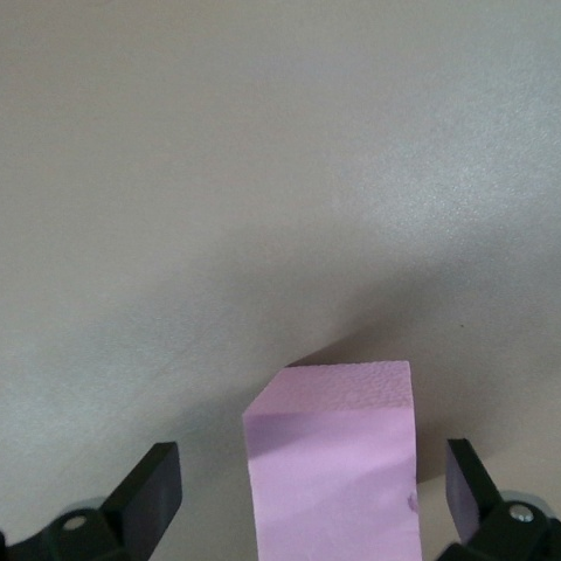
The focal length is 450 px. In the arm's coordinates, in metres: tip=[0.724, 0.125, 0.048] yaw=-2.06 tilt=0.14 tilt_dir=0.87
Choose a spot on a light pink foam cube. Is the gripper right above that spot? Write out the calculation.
Light pink foam cube: at (333, 469)
Going straight down, the gripper lands at: (314, 447)
Gap right in the picture ≈ 0.009 m
Gap up in the picture ≈ -0.001 m
Picture right, in the arm's axes = (cos(yaw), sin(yaw)) = (cos(-2.06), sin(-2.06)) = (-0.470, -0.883)
Picture up, in the arm's axes = (-sin(yaw), cos(yaw)) = (0.883, -0.470)
Move = gap right × picture right + gap up × picture up = 0.009 × (-0.470, -0.883) + (-0.001) × (0.883, -0.470) = (-0.005, -0.007) m
Goal = tip + move = (0.724, 0.125) + (-0.005, -0.007) = (0.719, 0.118) m
Distance to move = √((-0.005)² + (-0.007)²) = 0.009 m
Lined up (within 0.02 m)? 0.009 < 0.02, so yes
